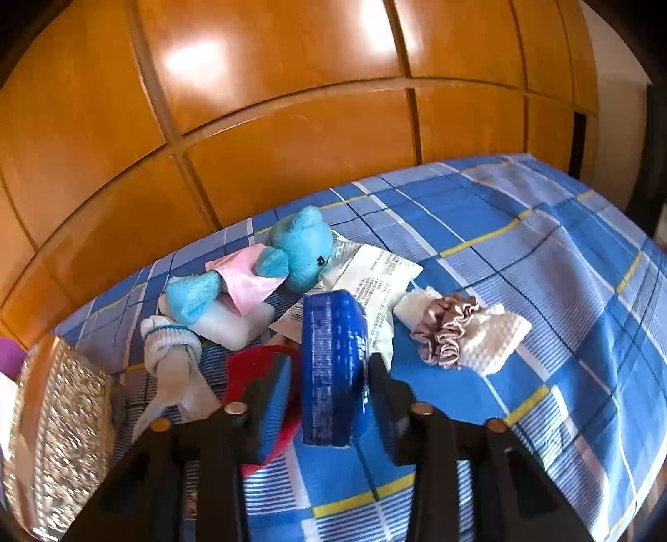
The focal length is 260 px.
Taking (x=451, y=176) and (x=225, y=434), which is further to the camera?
(x=451, y=176)

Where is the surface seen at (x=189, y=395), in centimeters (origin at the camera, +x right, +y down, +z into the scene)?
(-9.9, 7.5, 15.2)

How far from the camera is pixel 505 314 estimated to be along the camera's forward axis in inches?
5.20

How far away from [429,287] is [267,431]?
180 mm

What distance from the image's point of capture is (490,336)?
0.420 ft

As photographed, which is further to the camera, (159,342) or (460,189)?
(460,189)

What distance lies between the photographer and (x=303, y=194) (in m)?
0.413

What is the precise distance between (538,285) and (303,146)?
1.217 ft

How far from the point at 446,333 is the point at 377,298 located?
55 millimetres

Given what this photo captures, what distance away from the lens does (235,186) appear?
36.6cm

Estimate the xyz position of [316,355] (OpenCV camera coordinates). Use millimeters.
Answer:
(-5, 30, 116)

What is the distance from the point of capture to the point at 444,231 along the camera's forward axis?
263 mm

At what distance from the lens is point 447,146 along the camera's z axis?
42.2 cm

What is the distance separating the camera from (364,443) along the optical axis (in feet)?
0.445

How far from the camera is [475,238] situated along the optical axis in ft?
0.805

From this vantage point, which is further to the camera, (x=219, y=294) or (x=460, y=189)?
(x=460, y=189)

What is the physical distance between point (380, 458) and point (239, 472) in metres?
0.106
